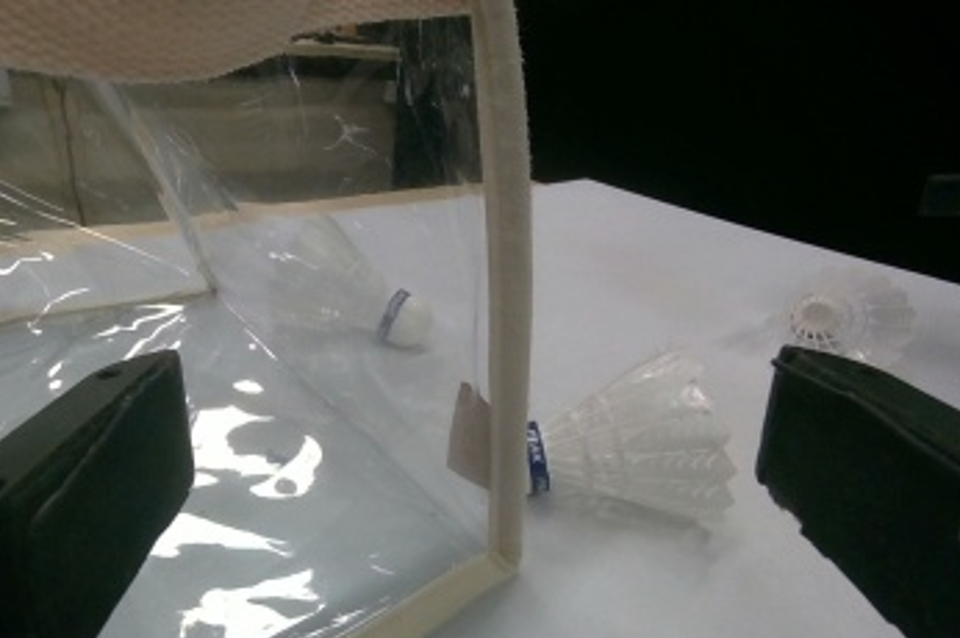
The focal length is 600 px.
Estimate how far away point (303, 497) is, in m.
0.215
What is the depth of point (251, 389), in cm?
27.0
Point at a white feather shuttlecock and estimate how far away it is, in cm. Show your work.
Position in the image: (847, 317)
Edge pixels: (793, 298), (912, 326)
Size in pixels = √((912 - 793)² + (326 - 298)²) = 122 px
Physical size ≈ 6.8 cm
Depth = focal length × physical size / size in pixels = 600 × 6.8 / 122 = 33.4 cm
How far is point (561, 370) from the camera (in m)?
0.315
